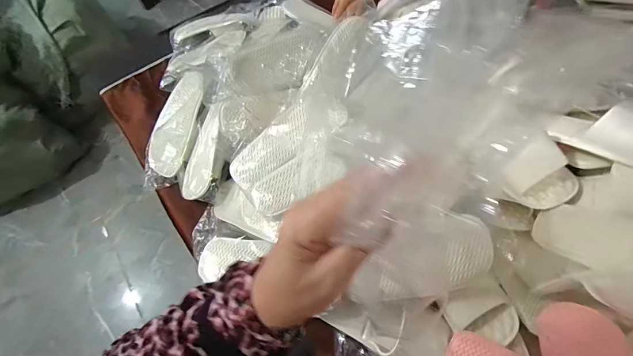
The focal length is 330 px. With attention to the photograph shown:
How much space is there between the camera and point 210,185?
2.116 ft

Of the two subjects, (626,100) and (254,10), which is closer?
(626,100)

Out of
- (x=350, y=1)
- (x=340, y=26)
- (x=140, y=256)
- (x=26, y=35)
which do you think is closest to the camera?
(x=340, y=26)

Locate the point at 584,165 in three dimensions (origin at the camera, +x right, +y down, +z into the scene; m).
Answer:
(0.456, -0.022, 0.564)

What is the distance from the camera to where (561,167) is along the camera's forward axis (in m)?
0.546

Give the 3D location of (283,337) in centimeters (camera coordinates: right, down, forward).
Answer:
(-2.3, 11.4, 23.6)

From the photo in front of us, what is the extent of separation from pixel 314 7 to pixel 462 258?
75.9cm

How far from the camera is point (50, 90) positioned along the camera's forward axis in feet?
4.462

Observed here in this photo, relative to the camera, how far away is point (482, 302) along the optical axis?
503 millimetres

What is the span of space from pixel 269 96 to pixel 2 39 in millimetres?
995

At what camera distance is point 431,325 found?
20.27 inches

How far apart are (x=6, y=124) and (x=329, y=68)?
1.357m

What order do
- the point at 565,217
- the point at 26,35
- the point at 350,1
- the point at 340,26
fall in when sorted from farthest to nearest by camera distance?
the point at 26,35
the point at 350,1
the point at 340,26
the point at 565,217

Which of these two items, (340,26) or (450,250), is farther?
(340,26)

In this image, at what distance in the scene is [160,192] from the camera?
0.735 metres

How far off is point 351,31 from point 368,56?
55mm

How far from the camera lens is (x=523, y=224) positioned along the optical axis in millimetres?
567

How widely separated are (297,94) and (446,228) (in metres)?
0.356

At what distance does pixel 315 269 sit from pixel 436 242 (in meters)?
0.361

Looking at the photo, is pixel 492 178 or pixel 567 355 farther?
pixel 492 178

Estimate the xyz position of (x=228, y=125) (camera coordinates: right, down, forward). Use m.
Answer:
(-0.164, -0.099, 0.620)

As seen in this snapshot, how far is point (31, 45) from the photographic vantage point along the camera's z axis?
3.747 feet

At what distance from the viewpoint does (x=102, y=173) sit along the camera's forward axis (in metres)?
1.634
